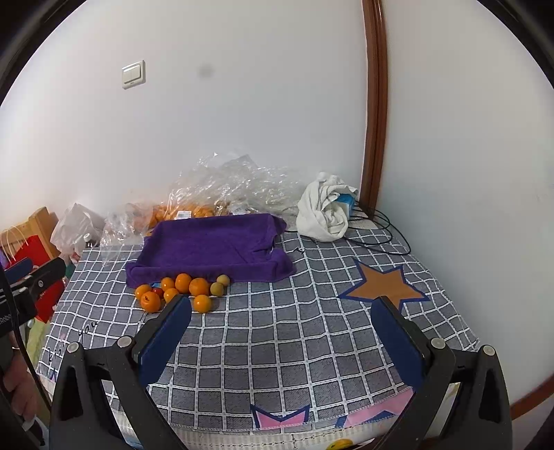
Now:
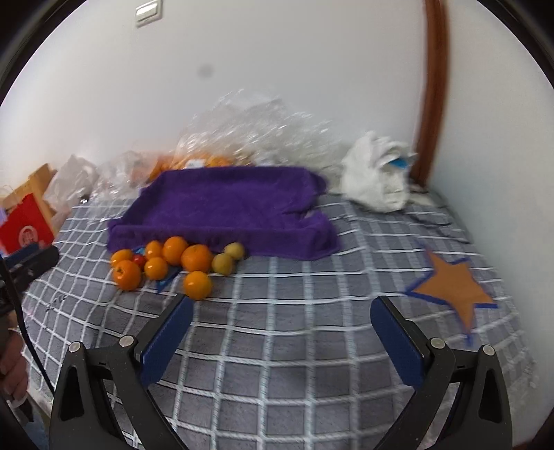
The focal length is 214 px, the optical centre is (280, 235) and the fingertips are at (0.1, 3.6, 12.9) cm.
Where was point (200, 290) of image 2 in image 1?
[204, 306]
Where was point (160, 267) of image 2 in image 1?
[174, 295]
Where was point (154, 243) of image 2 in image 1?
[167, 279]
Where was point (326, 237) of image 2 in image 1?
[282, 266]
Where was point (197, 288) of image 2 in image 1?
[202, 305]
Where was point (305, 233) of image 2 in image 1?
[268, 265]
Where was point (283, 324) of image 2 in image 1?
[258, 322]
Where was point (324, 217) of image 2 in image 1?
[282, 251]
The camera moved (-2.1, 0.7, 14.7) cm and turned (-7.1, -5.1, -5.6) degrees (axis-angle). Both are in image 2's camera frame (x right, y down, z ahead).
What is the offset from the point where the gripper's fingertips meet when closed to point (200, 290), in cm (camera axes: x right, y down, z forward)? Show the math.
Match in image 1: (204, 306)
Lens distortion: too large to triangulate
Estimated depth ≈ 22.7 cm
Right of the camera ≈ -9.2 cm
Down from the camera ≈ 6.3 cm
From the fingertips = (right, down, depth) - fingertips = (-9.2, 6.3, 22.7) - (0.1, 3.6, 12.9) = (-9.3, 2.7, 9.8) cm
Would the fingertips close on that exact spot? no
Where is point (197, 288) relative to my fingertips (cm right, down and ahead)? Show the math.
Match in image 1: (202, 305)
Lens distortion: too large to triangulate
Estimated depth ≈ 22.6 cm
Right of the camera ≈ -9.5 cm
Down from the camera ≈ 6.0 cm
From the fingertips = (right, down, depth) - fingertips = (-9.5, 6.0, 22.6) - (0.1, 3.6, 12.9) = (-9.6, 2.4, 9.7) cm
Would the fingertips close on that exact spot? no
